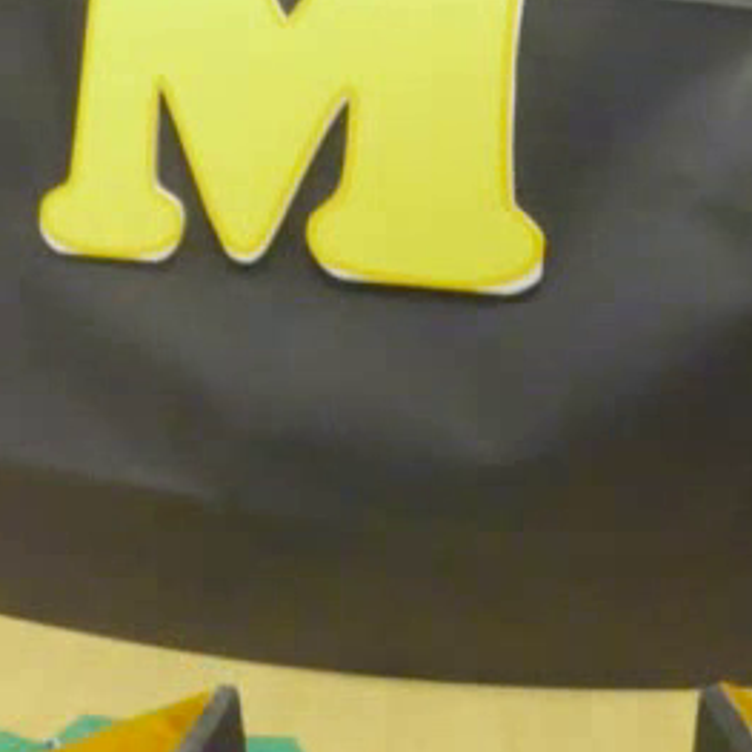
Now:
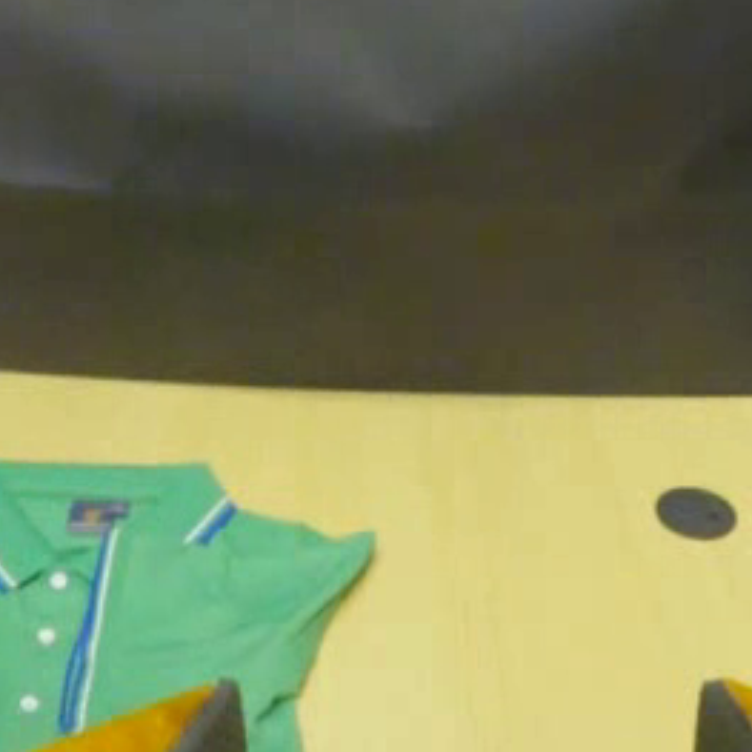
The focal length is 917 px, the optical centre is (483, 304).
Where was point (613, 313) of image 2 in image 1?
[690, 617]
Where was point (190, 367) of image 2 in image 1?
[287, 652]
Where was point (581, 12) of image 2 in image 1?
[656, 348]
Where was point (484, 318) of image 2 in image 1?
[567, 622]
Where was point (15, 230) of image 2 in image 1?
[130, 519]
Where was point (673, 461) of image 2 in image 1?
hidden
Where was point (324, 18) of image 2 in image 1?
[420, 353]
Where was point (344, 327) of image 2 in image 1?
[435, 627]
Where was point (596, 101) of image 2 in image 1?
[671, 429]
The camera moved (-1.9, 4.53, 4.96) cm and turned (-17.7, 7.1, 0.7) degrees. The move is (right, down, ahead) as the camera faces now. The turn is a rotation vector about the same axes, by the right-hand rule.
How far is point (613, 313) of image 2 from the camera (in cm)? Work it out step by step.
Same point in image 1: (690, 617)
Lens distortion: too large to triangulate
Estimated depth ≈ 62.7 cm
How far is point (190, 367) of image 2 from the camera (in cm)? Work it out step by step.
Same point in image 1: (287, 652)
Lens distortion: too large to triangulate
Estimated depth ≈ 62.9 cm
